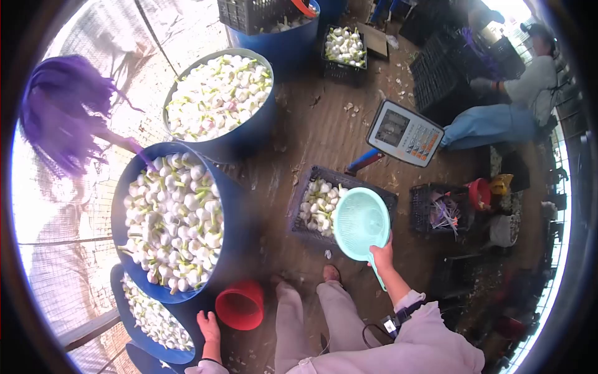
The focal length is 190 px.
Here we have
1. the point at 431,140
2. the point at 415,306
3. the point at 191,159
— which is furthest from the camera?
the point at 191,159

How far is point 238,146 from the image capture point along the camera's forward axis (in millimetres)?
1091

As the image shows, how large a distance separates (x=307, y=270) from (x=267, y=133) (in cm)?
83.1

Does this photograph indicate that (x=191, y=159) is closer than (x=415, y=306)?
No

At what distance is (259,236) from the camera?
1.004 m

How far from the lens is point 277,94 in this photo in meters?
1.165

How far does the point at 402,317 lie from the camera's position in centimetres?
31.1

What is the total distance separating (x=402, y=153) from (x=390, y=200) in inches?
13.67

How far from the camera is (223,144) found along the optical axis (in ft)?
3.528

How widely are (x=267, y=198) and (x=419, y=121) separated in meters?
0.835

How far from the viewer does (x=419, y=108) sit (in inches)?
47.94

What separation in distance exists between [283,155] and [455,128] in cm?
121.6

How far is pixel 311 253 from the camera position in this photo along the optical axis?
100.6cm

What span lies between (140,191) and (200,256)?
377 millimetres

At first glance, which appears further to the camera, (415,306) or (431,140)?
(431,140)

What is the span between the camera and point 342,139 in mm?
1159

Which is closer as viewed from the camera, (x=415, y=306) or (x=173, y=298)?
(x=415, y=306)

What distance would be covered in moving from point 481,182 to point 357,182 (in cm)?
115.8

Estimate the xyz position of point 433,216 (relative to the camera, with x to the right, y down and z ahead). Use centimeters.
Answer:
(86.1, 24.1, 103.1)

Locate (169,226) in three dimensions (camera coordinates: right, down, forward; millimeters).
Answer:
(-519, 182, 601)

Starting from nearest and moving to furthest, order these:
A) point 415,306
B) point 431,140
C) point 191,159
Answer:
point 415,306 → point 431,140 → point 191,159

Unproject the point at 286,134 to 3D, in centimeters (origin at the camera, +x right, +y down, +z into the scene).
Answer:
(-9.4, -27.3, 113.3)

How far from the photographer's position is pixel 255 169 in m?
1.080
